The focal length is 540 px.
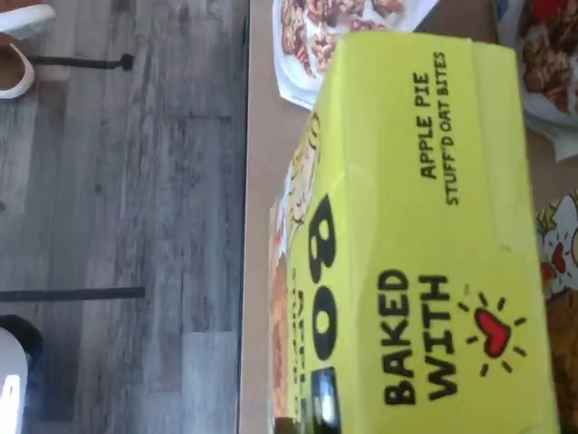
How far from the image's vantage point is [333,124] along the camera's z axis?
0.139 m

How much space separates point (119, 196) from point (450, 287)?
0.974m

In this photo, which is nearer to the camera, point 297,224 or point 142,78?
point 297,224

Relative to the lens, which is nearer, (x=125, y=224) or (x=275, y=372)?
(x=275, y=372)

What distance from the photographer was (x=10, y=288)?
0.954 m

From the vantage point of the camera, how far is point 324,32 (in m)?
0.242

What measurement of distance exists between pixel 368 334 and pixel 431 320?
0.047ft

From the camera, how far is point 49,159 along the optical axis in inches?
40.51

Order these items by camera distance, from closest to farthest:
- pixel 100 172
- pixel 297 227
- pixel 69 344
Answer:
1. pixel 297 227
2. pixel 69 344
3. pixel 100 172

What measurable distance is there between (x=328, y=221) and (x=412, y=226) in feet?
0.073

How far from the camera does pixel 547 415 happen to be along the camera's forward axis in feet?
0.385

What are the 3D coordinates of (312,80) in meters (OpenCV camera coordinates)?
(0.008, -0.073, 0.271)

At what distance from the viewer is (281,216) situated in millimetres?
225

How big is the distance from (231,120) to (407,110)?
3.244ft

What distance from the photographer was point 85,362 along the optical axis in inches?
36.73

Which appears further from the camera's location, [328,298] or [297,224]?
[297,224]

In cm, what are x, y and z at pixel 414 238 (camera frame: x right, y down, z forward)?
(2.7, 0.3, 12.5)

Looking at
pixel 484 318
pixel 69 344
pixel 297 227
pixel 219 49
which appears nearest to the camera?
pixel 484 318

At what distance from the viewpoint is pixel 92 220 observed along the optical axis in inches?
39.54

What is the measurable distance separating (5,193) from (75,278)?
208 millimetres

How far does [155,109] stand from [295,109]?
844mm

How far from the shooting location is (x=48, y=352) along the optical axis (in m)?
0.931

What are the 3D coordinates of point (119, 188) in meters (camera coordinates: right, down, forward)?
(-0.333, -0.072, 1.027)
